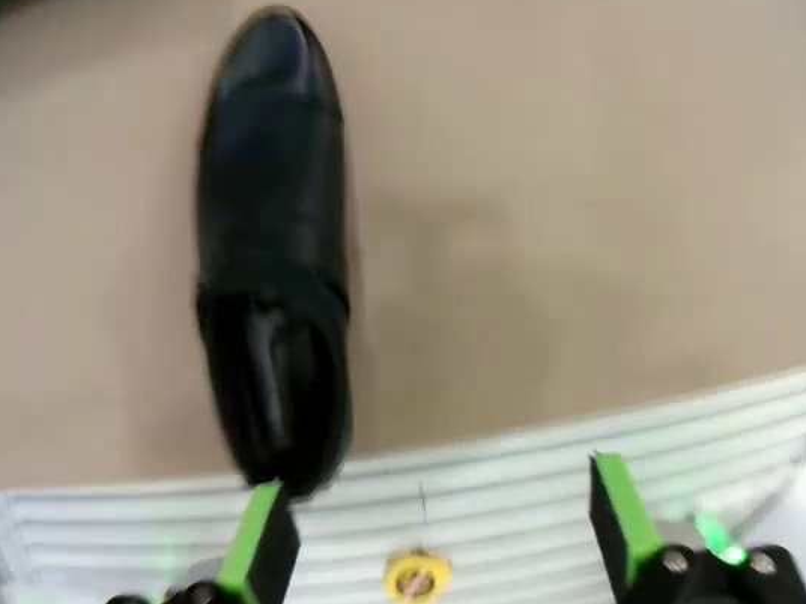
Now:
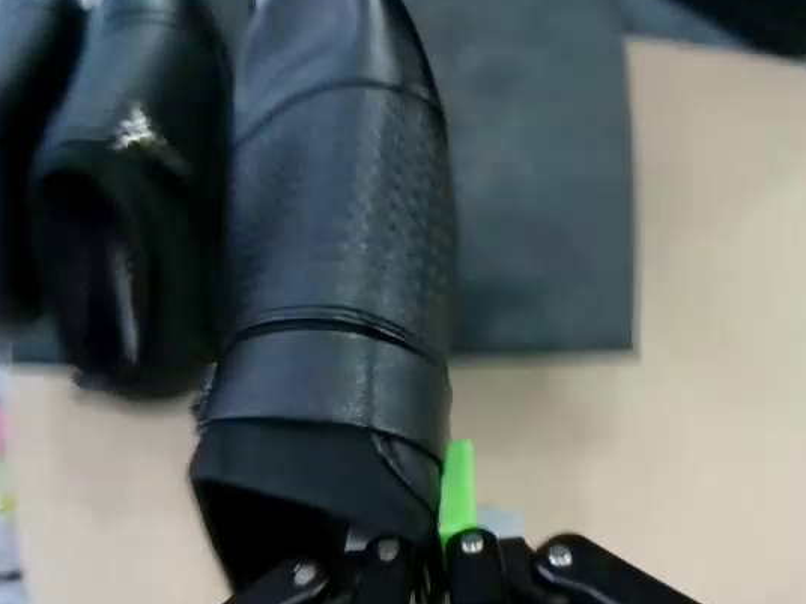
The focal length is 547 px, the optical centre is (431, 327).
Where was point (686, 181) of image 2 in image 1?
out of view
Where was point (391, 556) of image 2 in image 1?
on the gripper
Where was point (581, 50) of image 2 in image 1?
out of view
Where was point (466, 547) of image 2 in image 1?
on the gripper
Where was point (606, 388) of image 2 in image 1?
out of view
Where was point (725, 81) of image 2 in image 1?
out of view
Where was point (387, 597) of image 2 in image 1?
on the gripper
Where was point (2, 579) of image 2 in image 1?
out of view
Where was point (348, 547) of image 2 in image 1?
on the gripper
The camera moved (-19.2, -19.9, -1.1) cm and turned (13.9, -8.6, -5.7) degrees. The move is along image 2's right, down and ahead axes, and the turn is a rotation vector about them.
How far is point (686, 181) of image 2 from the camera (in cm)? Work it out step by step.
Match in image 1: out of view, so can't triangulate
Depth by eye ≈ 37.2 cm
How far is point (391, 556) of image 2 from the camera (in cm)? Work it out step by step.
Match in image 1: it moves with the camera, so can't triangulate
Depth by eye ≈ 10.3 cm
